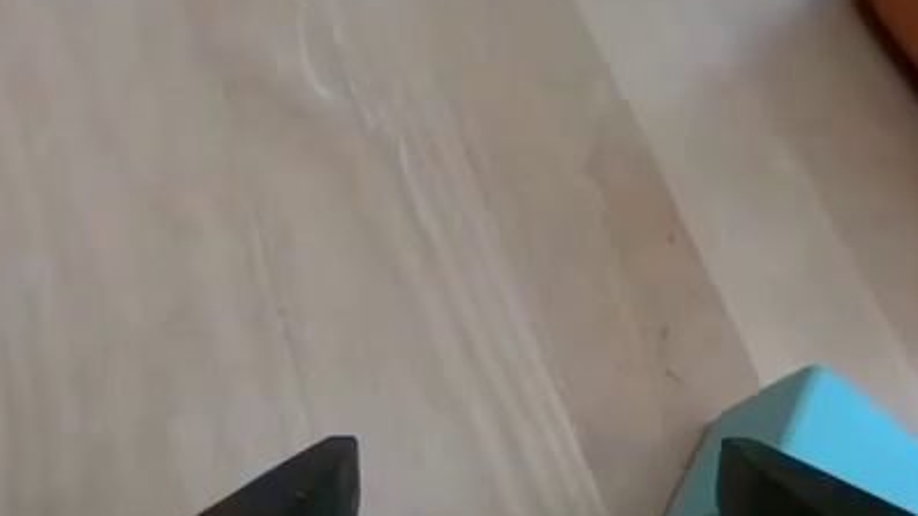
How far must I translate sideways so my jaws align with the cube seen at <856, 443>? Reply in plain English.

About 5.3 cm to the right, I think.

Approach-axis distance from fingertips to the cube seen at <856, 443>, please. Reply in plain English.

About 1.2 cm.

